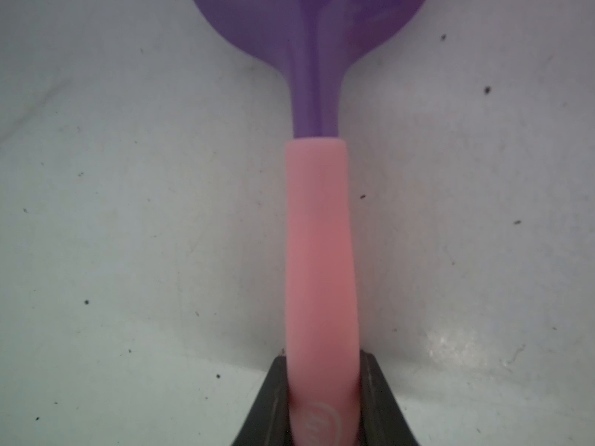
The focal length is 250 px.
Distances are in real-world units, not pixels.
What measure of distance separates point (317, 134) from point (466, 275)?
6.3 centimetres

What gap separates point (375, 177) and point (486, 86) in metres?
0.04

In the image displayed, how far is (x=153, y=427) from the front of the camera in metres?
0.12

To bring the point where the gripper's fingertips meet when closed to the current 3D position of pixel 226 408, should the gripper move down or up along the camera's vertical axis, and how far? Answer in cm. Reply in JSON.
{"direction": "down", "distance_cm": 2.3}

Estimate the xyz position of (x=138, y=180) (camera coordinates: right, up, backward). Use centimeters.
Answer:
(-5.6, 1.4, -9.5)

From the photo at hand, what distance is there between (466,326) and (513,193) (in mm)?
43

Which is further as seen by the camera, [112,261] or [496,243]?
[112,261]

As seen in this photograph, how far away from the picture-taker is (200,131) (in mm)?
86

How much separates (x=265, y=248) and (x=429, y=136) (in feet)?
0.20

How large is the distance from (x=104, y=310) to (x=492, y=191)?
0.15 metres

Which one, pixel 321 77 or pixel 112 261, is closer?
pixel 321 77

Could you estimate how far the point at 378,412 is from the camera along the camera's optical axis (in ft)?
0.21

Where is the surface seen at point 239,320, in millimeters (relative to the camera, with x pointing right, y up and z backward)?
(-22, -35, -98)

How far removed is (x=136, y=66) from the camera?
87 mm

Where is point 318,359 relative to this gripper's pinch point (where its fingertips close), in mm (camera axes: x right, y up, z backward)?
(-3, 14, 24)

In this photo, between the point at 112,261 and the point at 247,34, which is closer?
the point at 247,34

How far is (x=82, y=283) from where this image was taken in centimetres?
11.0

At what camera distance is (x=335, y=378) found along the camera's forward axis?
2.79 inches

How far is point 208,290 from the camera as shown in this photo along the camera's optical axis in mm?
98

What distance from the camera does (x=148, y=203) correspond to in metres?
0.10

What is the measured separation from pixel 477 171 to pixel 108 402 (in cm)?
17.3

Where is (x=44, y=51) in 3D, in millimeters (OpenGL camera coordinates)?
(-85, 54, -93)

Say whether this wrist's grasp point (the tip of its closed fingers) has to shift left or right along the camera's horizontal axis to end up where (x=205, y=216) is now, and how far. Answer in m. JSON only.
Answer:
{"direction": "left", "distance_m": 0.041}

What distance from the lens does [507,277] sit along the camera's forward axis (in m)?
0.07

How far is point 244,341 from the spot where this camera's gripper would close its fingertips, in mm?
31
